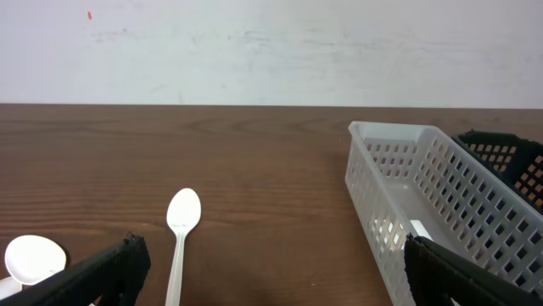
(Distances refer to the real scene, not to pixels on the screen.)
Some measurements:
Query: What's the as-the-crow-flies distance from the spot at pixel (289, 205) to the spot at pixel (505, 138)? Answer in a sentence.
Result: Taking depth into account, the spot at pixel (289, 205) and the spot at pixel (505, 138) are 0.318 m apart.
Query: I'd like the distance from the camera to the spot at pixel (446, 50). Answer in a sentence.
Result: The camera sees the spot at pixel (446, 50) at a depth of 0.614 m.
Query: Depth check: which is nearer the camera, the spot at pixel (207, 167) or the spot at pixel (47, 260)? Answer in a sentence.
Result: Comparing how far the spot at pixel (207, 167) and the spot at pixel (47, 260) are from the camera, the nearer is the spot at pixel (47, 260).
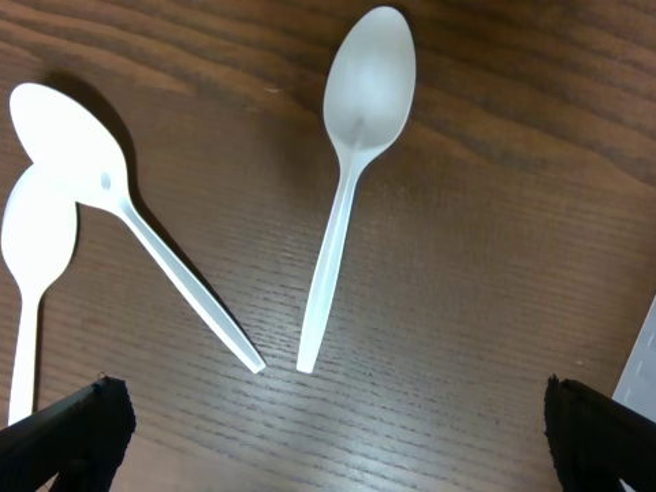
Query: What's the as-the-crow-flies distance from the spot at pixel (17, 302) to the spot at pixel (522, 339)? Answer in a sentence.
Result: Taking depth into account, the spot at pixel (17, 302) and the spot at pixel (522, 339) are 0.255 m apart.
Query: I'd like the distance from the camera to the spot at pixel (524, 371). Answer in a sentence.
Result: The camera sees the spot at pixel (524, 371) at a depth of 0.215 m.
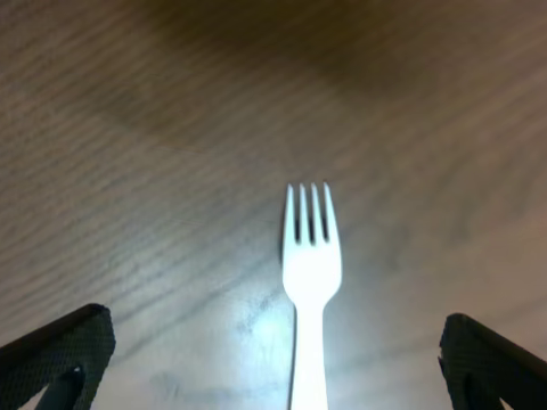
Query: What's the as-the-crow-flies distance from the spot at pixel (422, 141) to the spot at pixel (278, 325)? Answer in a sentence.
Result: Taking depth into account, the spot at pixel (422, 141) and the spot at pixel (278, 325) are 0.106 m apart.
Query: I'd like the distance from the camera to the spot at pixel (422, 141). Answer in a sentence.
Result: The camera sees the spot at pixel (422, 141) at a depth of 0.156 m.
